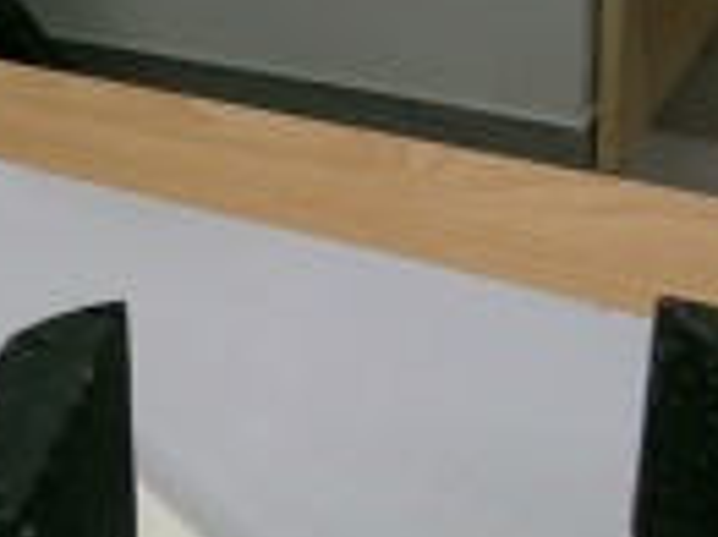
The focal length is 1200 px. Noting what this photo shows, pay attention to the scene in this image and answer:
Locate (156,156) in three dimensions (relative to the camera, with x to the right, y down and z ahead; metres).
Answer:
(-0.078, -0.042, 0.453)

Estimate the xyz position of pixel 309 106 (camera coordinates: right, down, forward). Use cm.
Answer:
(-7.0, -21.7, 162.3)

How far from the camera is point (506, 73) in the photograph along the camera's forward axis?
4.954ft

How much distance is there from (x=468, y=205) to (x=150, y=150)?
0.423 ft

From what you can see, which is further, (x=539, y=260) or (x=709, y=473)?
(x=539, y=260)

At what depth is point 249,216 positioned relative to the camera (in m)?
0.410

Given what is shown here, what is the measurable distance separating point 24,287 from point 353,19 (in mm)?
1237

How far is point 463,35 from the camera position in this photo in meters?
1.503

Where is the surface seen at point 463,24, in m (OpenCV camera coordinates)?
(0.125, -0.299, 1.494)

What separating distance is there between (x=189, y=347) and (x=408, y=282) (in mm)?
65

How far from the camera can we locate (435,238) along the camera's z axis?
0.391 m

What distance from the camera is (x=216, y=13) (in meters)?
1.613

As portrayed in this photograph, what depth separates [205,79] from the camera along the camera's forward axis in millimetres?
1669

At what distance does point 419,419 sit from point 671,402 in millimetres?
187

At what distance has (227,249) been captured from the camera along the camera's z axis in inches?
14.22

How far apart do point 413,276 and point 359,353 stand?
36 millimetres

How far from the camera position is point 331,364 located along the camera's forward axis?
0.312 metres

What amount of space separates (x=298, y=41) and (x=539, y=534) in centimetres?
138.2

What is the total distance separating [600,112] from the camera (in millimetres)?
1491
